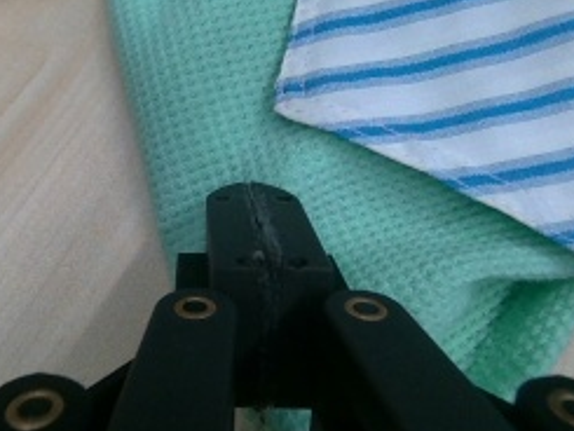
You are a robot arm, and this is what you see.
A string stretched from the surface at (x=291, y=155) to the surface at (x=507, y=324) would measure 0.051m.
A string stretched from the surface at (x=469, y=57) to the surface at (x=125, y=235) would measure 0.092m.
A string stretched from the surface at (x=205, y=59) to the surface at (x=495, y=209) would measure 0.066m.
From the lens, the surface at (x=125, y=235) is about 0.116m away.
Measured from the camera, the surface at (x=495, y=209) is 0.106m away.
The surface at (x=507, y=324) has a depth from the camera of 0.103m.
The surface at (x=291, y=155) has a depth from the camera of 0.098m.
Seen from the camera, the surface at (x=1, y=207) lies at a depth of 0.113m.
